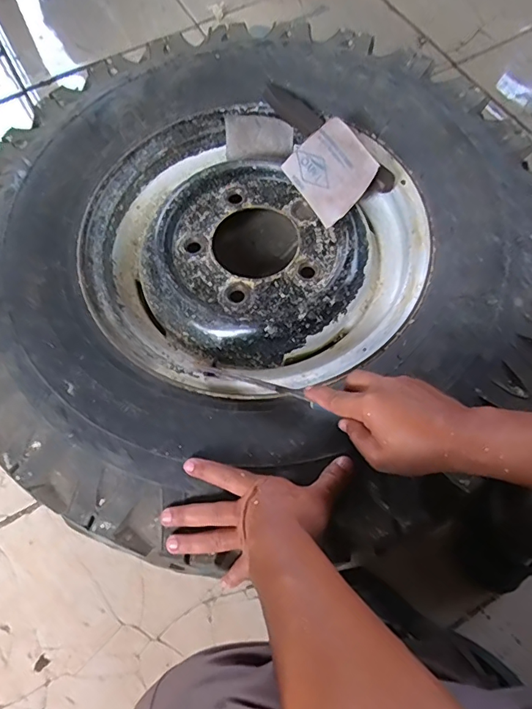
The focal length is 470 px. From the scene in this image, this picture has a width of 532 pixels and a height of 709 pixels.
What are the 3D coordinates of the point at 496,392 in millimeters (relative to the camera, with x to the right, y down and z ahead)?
(237, 39, 487)

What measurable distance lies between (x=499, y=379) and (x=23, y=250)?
0.560 m

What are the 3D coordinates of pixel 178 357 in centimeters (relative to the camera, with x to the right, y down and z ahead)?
(-10.9, 0.4, 58.9)

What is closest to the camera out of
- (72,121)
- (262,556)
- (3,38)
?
(262,556)

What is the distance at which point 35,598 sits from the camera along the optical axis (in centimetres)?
60.6

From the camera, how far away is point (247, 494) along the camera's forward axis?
1.404ft

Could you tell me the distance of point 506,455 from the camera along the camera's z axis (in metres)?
0.337

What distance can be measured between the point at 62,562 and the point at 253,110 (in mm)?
679

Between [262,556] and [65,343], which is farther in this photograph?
[65,343]

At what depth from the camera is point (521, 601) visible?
0.594 m

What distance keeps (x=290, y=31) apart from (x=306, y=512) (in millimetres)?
717

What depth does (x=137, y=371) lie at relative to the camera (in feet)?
1.715

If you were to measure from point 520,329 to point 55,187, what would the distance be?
1.929 ft

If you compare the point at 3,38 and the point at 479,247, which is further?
the point at 3,38

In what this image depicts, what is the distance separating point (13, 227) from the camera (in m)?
0.578

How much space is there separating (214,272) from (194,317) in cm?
7.4

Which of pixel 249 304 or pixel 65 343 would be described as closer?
pixel 65 343

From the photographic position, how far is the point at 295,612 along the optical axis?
274 mm

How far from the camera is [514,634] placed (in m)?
0.576

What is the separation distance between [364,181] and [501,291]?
0.216m

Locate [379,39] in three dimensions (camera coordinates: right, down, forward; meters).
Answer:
(0.257, -0.713, 1.067)

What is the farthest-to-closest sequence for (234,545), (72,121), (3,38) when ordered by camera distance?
(3,38) > (72,121) > (234,545)

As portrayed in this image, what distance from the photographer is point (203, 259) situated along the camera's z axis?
62.2 centimetres
